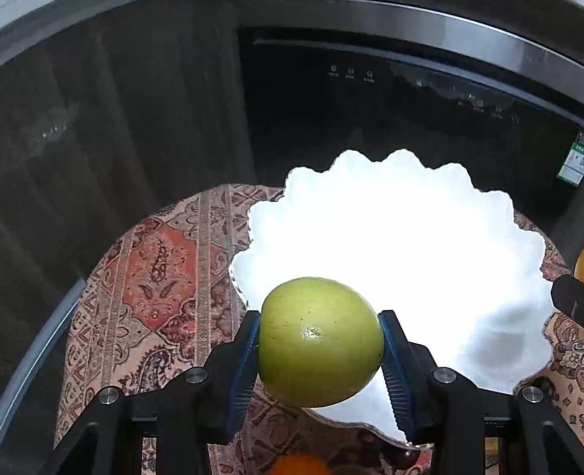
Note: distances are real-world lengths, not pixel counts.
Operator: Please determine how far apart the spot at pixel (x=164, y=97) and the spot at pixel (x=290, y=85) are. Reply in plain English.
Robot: The actual distance between the spot at pixel (x=164, y=97) and the spot at pixel (x=290, y=85) is close to 8.0 inches.
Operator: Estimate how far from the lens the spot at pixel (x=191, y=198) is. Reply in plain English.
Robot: Seen from the camera, the spot at pixel (x=191, y=198) lies at a depth of 15.4 inches.
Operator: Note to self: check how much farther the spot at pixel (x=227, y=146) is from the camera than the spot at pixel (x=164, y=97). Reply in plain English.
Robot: Along the optical axis, the spot at pixel (x=227, y=146) lies beyond the spot at pixel (x=164, y=97) by 7.3 inches.
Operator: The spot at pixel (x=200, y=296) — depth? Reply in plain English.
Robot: Seen from the camera, the spot at pixel (x=200, y=296) lies at a depth of 11.5 inches.
